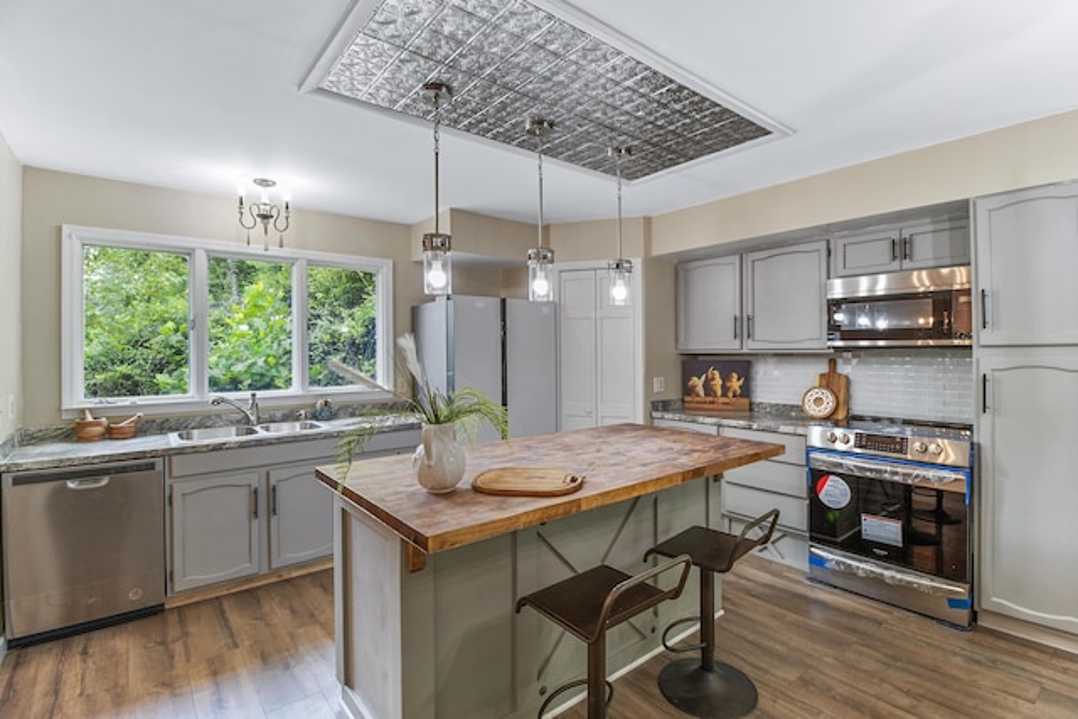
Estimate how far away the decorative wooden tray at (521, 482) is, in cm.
174.5
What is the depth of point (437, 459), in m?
1.674
